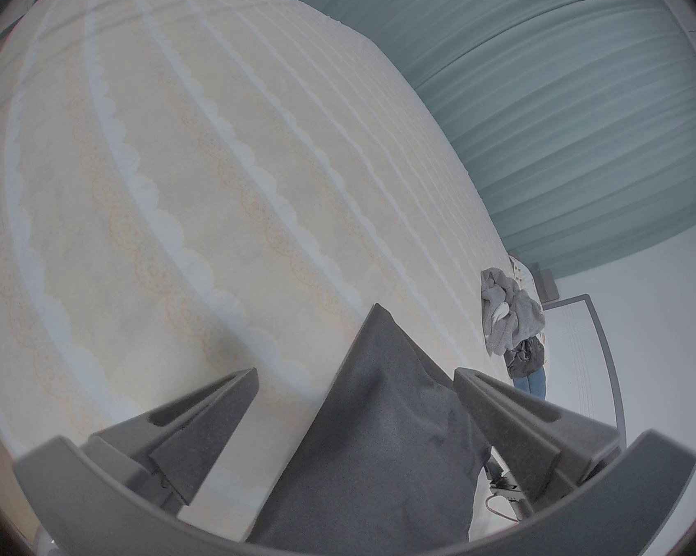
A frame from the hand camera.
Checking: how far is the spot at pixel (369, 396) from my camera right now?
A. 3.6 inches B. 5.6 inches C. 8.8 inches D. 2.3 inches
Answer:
B. 5.6 inches
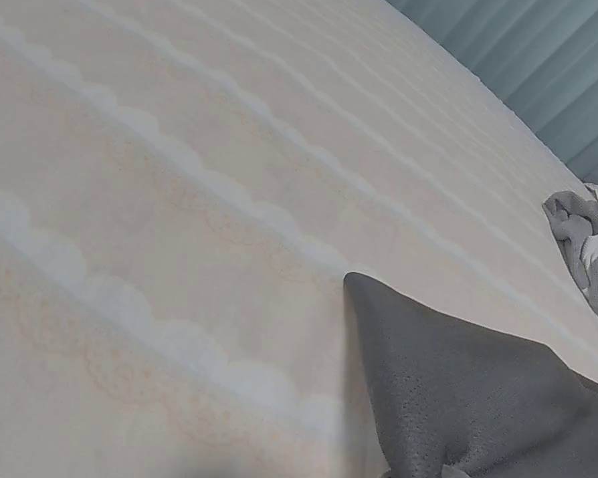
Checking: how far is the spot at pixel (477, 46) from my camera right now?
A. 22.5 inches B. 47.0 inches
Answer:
B. 47.0 inches
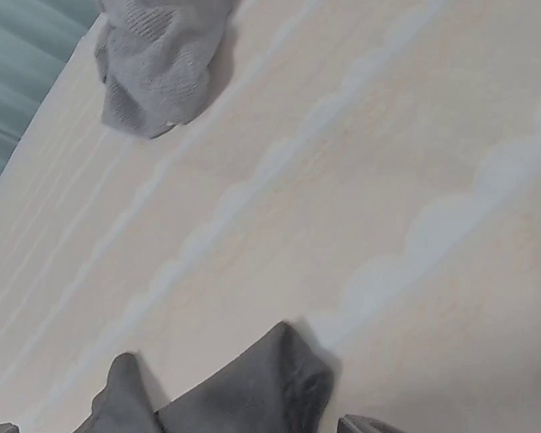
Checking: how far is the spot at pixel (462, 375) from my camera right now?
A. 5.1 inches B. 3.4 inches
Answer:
B. 3.4 inches
